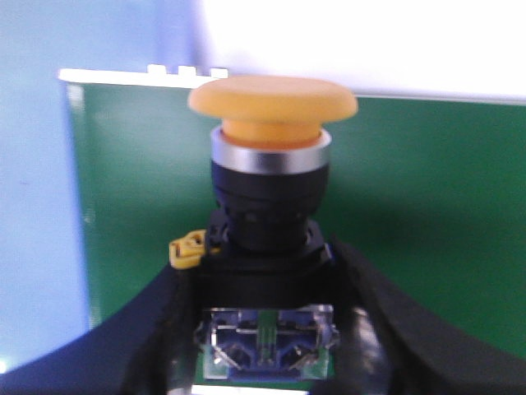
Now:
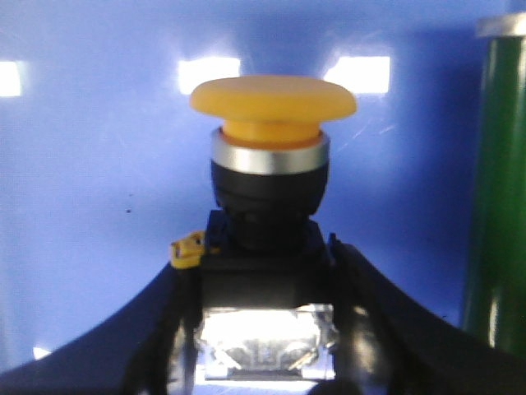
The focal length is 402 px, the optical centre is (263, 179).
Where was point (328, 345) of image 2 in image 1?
moved
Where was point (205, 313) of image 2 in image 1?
moved
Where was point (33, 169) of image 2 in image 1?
out of view
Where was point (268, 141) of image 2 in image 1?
moved
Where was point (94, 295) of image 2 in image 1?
out of view
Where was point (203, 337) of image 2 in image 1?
moved
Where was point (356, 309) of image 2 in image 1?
on the gripper
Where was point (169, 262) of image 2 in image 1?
on the gripper
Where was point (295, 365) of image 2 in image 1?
moved
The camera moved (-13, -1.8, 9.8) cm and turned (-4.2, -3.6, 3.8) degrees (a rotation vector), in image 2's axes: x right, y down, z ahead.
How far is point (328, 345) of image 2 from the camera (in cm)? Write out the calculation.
Match in image 1: it moved, so can't triangulate
Estimated depth ≈ 10.6 cm
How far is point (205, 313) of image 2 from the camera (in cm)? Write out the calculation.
Match in image 1: it moved, so can't triangulate
Estimated depth ≈ 10.3 cm
